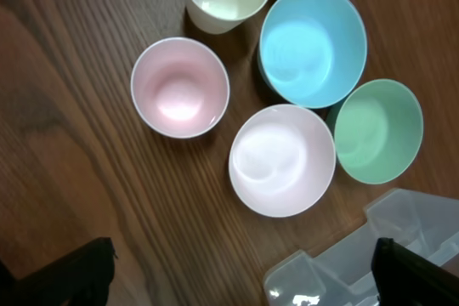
The axial distance from the jaws to the light blue cup is 10.9 in.
Depth aside, aligning with the light blue cup needs a move of 3.2 in to the right and 1.9 in up.
